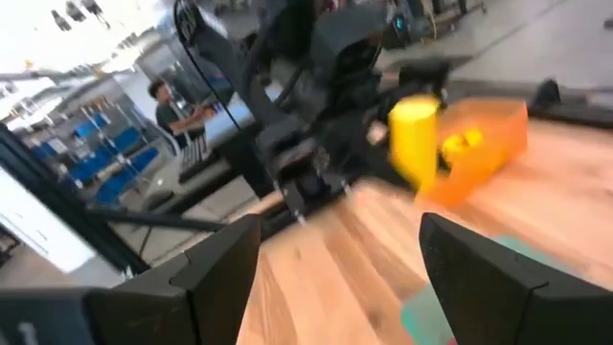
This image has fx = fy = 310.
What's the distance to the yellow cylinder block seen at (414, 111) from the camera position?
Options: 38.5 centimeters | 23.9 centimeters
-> 23.9 centimeters
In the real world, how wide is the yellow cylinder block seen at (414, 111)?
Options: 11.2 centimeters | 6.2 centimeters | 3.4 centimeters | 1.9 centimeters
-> 3.4 centimeters
